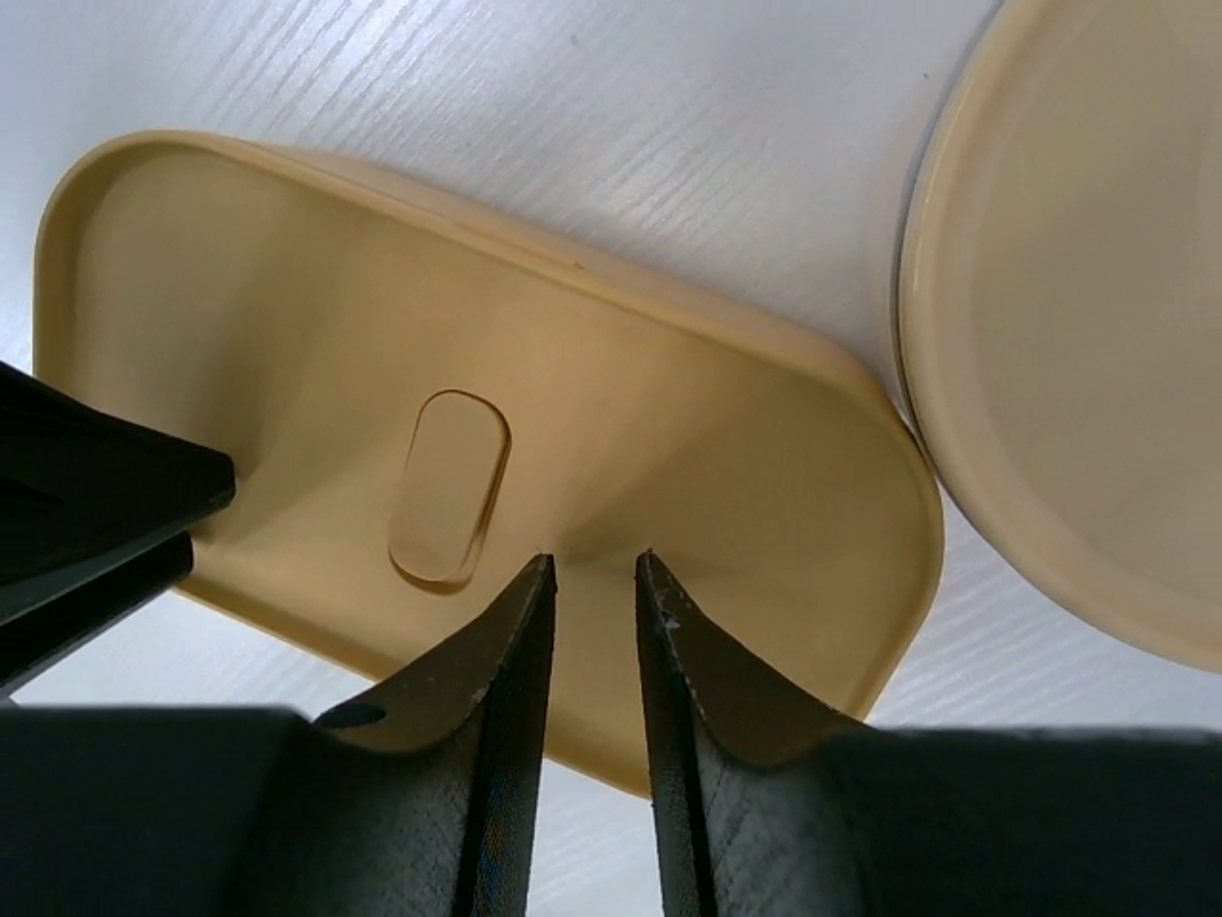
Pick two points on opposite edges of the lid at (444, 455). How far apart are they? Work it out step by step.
Real size ≈ 18.9 cm
Opposite edges: (37, 301), (911, 632)
Size in pixels = sqrt((911 - 37)^2 + (632 - 301)^2) = 935 px
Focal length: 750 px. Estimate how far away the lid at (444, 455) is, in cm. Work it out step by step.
Distance = focal length * real size / size in pixels = 750 * 18.9 / 935 = 15.2 cm
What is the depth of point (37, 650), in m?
0.130
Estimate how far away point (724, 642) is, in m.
0.099
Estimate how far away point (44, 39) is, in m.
0.187
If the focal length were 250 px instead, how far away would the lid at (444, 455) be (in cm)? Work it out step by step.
Distance = focal length * real size / size in pixels = 250 * 18.9 / 935 = 5.1 cm
